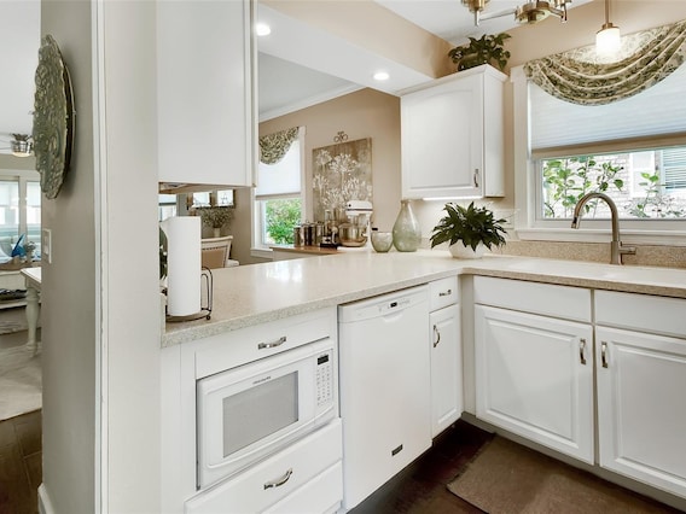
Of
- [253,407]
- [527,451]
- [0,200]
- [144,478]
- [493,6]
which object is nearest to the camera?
[144,478]

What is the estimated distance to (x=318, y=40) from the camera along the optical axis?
210cm

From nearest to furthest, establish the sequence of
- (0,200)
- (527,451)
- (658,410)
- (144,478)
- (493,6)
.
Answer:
1. (144,478)
2. (658,410)
3. (527,451)
4. (493,6)
5. (0,200)

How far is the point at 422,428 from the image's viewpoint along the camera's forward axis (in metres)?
1.83

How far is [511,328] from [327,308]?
1.10m

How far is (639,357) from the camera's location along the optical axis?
1.65 meters

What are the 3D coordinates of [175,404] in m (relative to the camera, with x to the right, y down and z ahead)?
(-0.44, 0.39, 0.99)

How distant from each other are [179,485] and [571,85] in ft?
9.26

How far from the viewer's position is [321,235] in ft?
12.7

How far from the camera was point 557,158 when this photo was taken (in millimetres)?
2598

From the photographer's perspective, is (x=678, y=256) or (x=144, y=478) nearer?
(x=144, y=478)

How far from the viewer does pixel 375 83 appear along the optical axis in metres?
2.80

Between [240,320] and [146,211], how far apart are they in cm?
38

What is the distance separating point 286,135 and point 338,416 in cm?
367

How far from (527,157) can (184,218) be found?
7.96 feet

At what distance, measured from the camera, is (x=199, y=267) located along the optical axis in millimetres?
1048

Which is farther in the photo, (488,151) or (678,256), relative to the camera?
(488,151)

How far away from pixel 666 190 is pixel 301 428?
2361 mm

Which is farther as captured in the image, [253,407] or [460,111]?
[460,111]

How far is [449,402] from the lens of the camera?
6.84ft

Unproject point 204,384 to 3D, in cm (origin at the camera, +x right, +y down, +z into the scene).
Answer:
(-38, 35, 103)

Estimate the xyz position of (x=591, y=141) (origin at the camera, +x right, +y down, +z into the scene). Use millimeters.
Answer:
(1514, -706, 2431)

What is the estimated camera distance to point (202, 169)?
1.11m
